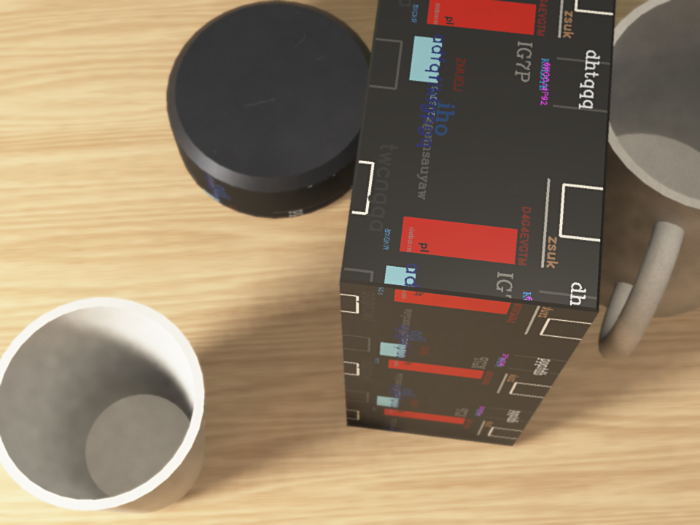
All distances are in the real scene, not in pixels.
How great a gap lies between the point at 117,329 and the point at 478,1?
0.165 metres

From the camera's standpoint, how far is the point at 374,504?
1.408ft

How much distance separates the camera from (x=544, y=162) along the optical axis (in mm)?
291

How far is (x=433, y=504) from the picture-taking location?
0.429 meters

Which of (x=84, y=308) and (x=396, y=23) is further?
(x=84, y=308)

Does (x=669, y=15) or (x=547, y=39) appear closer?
(x=547, y=39)

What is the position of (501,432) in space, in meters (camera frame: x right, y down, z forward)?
(0.054, 0.061, 0.415)

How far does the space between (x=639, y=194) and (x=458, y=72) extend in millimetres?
94

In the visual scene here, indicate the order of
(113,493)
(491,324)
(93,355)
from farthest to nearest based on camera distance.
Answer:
(113,493), (93,355), (491,324)

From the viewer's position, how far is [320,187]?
1.464ft

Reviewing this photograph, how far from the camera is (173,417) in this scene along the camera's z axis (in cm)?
43.7

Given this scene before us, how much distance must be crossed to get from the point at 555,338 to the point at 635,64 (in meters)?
0.154

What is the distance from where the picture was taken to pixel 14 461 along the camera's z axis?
35.5cm

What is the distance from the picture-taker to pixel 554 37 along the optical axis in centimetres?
30.4

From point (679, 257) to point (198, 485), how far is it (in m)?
0.194

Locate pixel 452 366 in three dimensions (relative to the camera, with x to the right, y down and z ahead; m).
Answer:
(0.030, 0.031, 0.340)

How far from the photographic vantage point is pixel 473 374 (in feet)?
1.135
